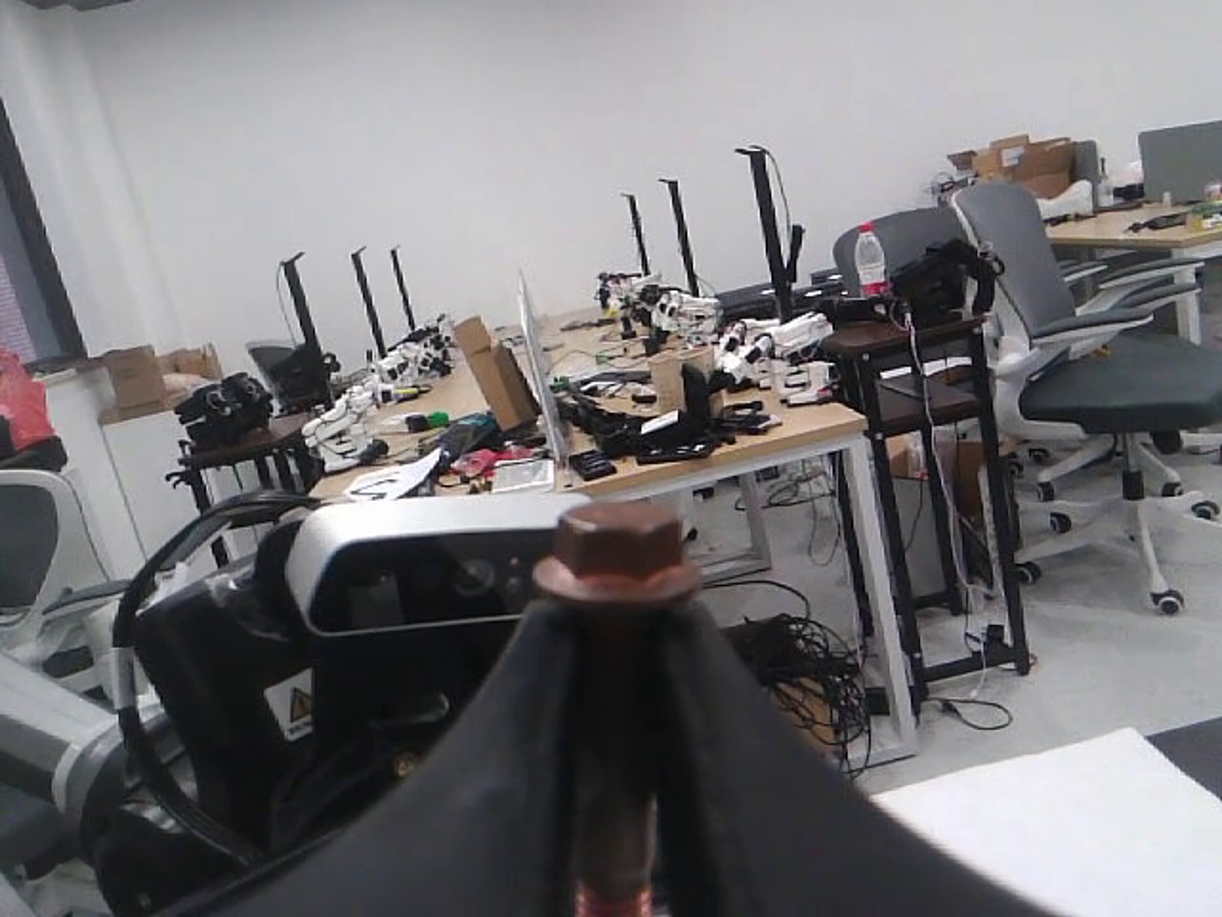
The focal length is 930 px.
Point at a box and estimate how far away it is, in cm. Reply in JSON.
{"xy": [1037, 163], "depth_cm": 411.8}
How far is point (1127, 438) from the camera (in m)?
2.56
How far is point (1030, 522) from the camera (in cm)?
287.1
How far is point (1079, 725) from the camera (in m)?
1.93
